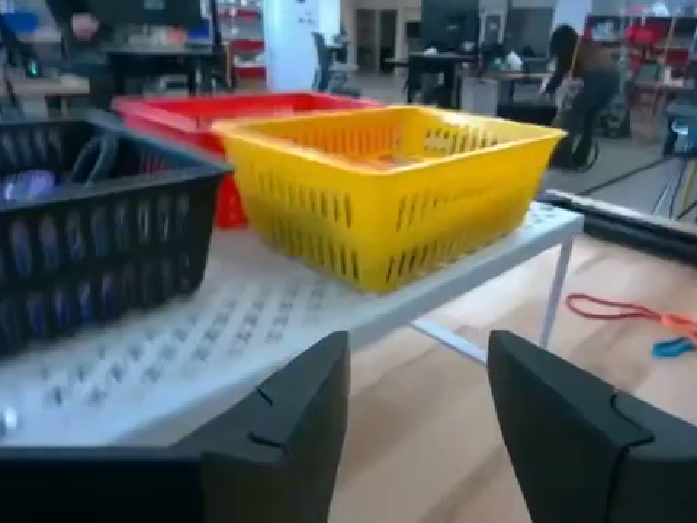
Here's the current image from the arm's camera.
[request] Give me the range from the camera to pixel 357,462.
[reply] ~28.9 cm
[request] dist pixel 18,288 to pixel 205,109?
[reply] ~21.6 cm
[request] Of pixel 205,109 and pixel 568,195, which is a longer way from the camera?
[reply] pixel 568,195
